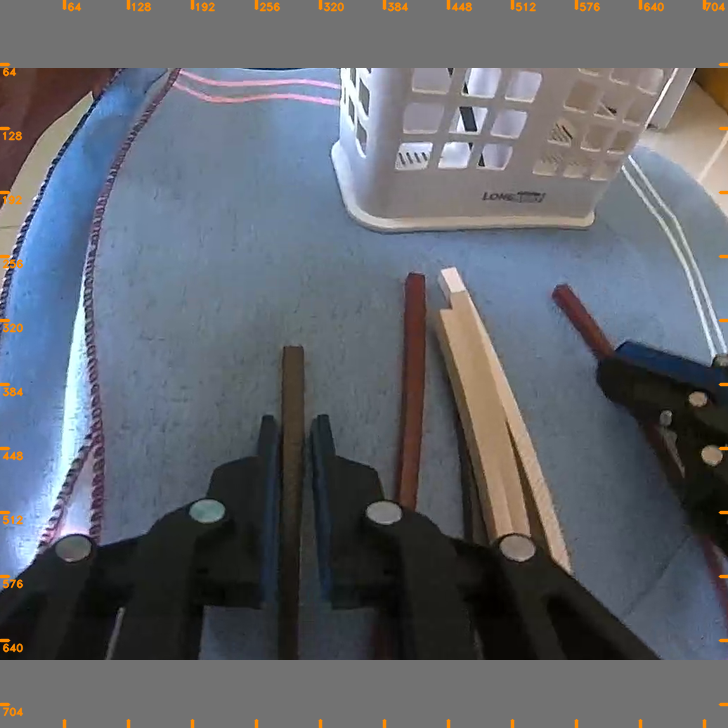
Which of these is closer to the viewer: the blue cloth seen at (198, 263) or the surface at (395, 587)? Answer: surface at (395, 587)
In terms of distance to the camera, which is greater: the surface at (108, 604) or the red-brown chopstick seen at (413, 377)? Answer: red-brown chopstick seen at (413, 377)
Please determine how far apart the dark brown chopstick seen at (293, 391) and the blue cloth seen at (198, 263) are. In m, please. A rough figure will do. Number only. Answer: 0.06
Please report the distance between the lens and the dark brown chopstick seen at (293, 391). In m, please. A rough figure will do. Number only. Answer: 0.13
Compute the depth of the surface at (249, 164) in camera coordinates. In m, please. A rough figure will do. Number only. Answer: 0.17
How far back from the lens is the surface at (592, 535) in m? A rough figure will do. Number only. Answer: 0.12
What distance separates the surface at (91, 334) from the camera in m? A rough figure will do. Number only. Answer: 0.11
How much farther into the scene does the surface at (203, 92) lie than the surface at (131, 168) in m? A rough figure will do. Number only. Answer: 0.04
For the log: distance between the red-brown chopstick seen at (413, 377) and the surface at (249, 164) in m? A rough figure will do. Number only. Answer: 0.12
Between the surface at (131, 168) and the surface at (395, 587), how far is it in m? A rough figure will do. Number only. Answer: 0.17
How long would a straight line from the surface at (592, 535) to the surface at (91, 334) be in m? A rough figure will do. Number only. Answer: 0.18
